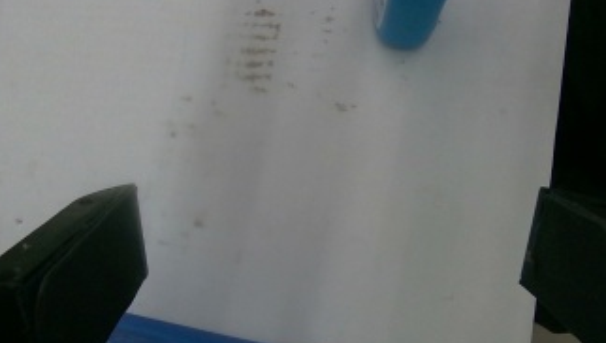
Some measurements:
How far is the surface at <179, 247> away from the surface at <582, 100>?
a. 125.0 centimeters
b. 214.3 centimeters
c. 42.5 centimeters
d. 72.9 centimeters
c. 42.5 centimeters
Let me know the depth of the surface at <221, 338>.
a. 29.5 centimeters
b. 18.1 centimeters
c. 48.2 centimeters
a. 29.5 centimeters
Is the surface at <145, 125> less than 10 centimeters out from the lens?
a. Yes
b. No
b. No
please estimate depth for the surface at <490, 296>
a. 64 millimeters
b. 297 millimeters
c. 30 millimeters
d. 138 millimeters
b. 297 millimeters
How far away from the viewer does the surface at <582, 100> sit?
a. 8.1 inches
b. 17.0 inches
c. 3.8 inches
b. 17.0 inches
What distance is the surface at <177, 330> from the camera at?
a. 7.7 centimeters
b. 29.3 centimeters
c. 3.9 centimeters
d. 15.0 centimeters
b. 29.3 centimeters
